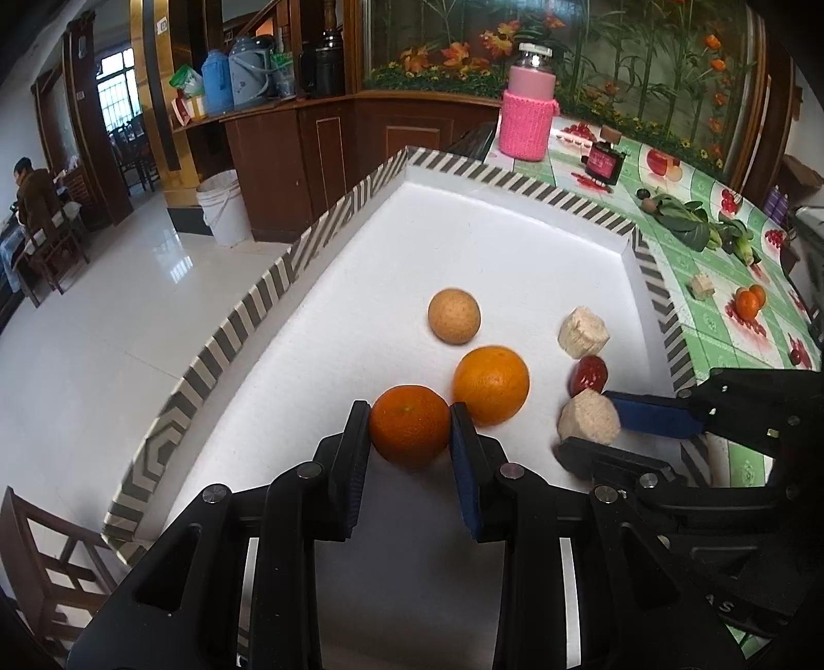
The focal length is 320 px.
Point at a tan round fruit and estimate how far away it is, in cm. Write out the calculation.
Pixel: (455, 316)
Endpoints: (454, 288), (454, 345)
Size in the image = 345 - 288 = 57 px
Physical size ~ 2.8 cm
Distance from the camera = focal length * physical size / size in the image = 320 * 2.8 / 57 = 15.7 cm
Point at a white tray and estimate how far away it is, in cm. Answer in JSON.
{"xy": [361, 268], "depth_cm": 19.0}
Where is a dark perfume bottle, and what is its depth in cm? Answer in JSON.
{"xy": [604, 163], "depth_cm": 35.9}
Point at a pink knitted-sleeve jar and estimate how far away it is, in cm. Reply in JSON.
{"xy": [528, 111], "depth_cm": 33.6}
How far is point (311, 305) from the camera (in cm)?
16.7
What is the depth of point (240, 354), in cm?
12.2
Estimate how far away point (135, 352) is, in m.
1.047
